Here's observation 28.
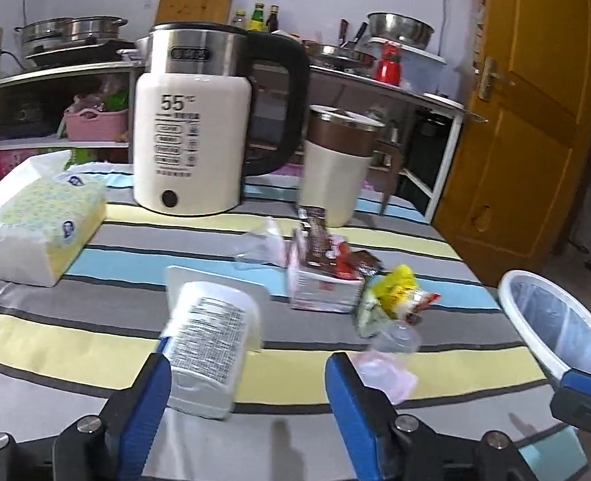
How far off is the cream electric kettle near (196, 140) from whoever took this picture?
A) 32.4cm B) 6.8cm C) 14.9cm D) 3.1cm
A) 32.4cm
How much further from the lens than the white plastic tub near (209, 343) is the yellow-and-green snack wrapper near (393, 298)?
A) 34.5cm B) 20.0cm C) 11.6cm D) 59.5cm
C) 11.6cm
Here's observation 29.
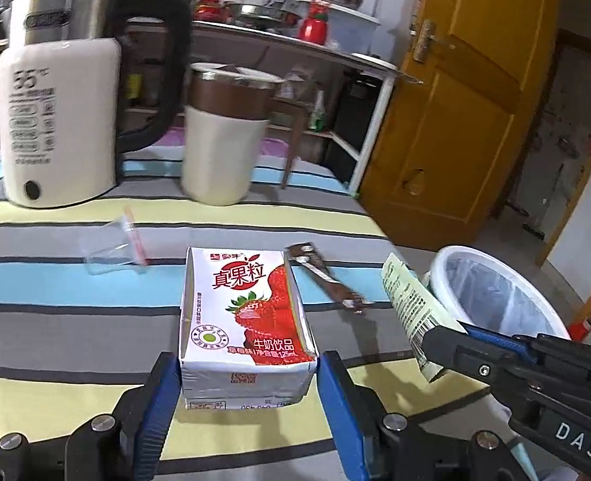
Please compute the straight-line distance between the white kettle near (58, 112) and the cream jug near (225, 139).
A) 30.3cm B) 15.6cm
B) 15.6cm
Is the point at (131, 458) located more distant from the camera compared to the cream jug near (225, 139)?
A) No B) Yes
A) No
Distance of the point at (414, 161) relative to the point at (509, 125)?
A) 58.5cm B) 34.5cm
A) 58.5cm
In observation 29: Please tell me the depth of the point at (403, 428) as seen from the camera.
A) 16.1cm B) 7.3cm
B) 7.3cm
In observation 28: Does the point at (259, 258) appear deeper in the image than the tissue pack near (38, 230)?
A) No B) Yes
B) Yes
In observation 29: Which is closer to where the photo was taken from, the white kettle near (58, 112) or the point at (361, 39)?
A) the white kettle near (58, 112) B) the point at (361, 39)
A) the white kettle near (58, 112)
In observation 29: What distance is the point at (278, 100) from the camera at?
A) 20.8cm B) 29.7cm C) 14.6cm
B) 29.7cm
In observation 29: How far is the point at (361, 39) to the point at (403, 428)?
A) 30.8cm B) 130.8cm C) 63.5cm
B) 130.8cm
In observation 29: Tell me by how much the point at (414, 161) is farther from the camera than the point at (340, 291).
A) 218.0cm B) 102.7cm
B) 102.7cm
